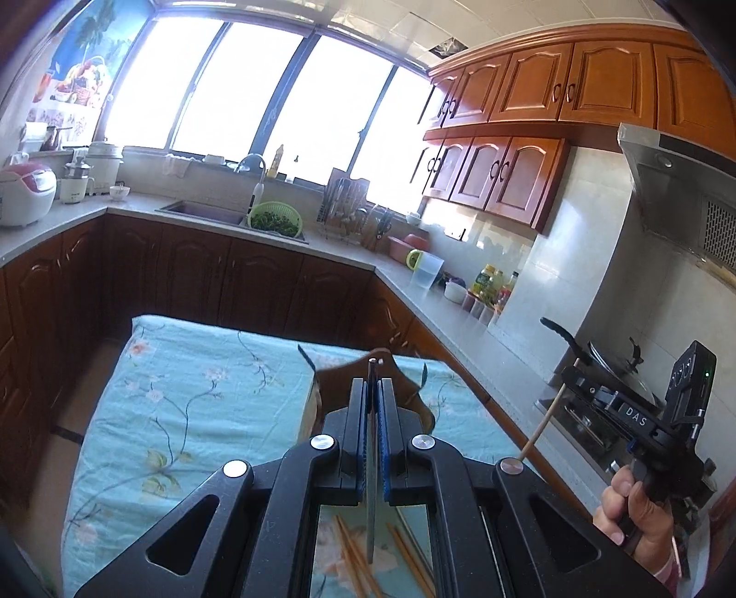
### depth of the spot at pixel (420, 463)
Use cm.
7.1 centimeters.

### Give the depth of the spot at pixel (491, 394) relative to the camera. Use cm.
66.8 centimeters.

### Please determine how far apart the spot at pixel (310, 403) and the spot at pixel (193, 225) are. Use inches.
44.4 inches.

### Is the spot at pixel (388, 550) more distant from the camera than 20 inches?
Nope.

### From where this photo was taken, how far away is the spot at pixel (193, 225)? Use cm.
102.6 centimeters.

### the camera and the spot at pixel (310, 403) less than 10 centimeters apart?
Nope.

